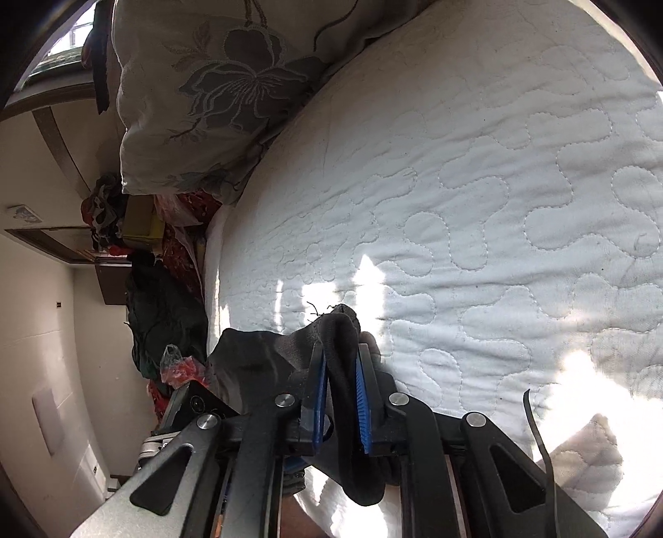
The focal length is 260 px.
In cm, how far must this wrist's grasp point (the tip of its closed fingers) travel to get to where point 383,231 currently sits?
6.9

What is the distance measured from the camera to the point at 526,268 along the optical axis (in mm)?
73

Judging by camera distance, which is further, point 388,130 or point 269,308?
point 269,308

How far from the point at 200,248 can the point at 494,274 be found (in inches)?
37.88

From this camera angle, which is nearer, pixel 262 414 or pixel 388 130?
pixel 262 414

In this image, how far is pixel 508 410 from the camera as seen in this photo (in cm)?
7.3

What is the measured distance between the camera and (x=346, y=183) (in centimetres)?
16.0

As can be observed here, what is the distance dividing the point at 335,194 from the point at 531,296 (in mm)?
137

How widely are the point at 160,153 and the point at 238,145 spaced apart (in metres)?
0.120

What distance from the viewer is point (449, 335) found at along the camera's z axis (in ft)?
0.330

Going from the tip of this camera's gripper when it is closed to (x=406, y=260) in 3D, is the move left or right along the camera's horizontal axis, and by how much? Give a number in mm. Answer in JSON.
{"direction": "right", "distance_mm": 32}

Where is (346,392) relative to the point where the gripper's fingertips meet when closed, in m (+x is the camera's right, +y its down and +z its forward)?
(0.003, 0.013, -0.020)

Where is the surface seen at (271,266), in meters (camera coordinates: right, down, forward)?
(-0.068, -0.018, 0.256)

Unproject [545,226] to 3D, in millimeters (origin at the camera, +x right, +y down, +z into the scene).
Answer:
(72, -20, 66)

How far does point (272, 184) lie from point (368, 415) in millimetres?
276

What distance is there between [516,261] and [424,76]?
0.380ft

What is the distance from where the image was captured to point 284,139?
270 mm

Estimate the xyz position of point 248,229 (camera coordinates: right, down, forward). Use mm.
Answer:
(-127, -77, 342)

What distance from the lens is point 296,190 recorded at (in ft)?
0.729

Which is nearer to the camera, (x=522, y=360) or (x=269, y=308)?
(x=522, y=360)

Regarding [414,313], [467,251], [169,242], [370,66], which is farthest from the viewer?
[169,242]

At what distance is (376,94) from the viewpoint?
0.139 meters

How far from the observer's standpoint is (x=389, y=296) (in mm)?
129

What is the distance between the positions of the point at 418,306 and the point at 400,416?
0.057 meters

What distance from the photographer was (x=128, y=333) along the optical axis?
9.299 ft

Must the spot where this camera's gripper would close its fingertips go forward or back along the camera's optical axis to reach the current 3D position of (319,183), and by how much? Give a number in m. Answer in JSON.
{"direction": "forward", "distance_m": 0.059}

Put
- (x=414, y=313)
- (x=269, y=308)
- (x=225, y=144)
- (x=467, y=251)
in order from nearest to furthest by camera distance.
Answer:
(x=467, y=251) → (x=414, y=313) → (x=269, y=308) → (x=225, y=144)
